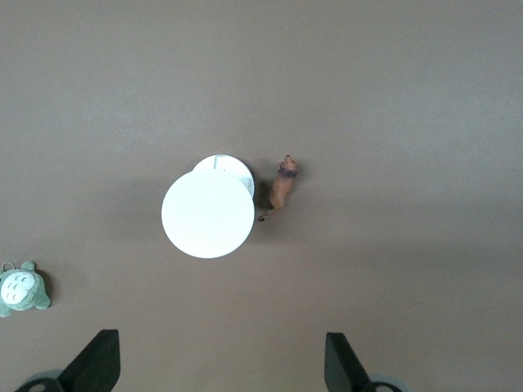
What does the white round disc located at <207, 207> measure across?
~11 centimeters
